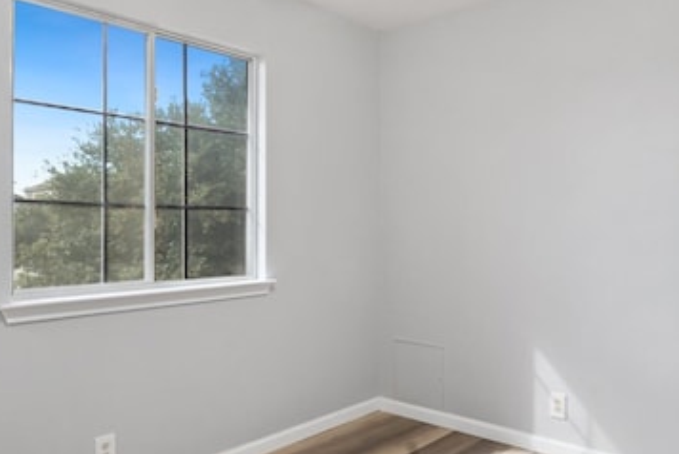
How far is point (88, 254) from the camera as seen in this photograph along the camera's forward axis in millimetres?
2486

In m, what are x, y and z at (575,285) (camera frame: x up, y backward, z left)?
(-0.29, -2.88, -1.17)

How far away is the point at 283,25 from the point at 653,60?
182 cm

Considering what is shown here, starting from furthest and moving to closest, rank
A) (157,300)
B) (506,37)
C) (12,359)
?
(506,37) → (157,300) → (12,359)

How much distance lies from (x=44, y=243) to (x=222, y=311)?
855 mm

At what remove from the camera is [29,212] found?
2.33 metres

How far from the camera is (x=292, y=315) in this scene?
3230mm

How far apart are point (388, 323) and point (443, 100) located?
1405mm

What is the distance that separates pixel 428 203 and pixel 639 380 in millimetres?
1471

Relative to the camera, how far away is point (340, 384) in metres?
3.49

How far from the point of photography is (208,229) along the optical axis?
294cm

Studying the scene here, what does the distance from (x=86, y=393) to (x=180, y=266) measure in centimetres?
68

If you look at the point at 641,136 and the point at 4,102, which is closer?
the point at 4,102

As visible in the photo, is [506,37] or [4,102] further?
[506,37]

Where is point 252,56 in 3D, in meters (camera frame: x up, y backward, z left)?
(0.87, -3.08, 0.44)

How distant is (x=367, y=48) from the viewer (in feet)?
12.0

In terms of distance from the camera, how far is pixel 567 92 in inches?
115

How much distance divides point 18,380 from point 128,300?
19.0 inches

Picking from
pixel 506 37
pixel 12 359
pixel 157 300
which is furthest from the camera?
pixel 506 37

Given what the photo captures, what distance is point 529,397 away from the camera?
304 centimetres

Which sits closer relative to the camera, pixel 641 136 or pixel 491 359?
pixel 641 136

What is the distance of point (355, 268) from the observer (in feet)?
11.8

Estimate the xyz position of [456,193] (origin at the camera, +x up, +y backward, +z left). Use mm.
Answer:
(190, -3367, -674)
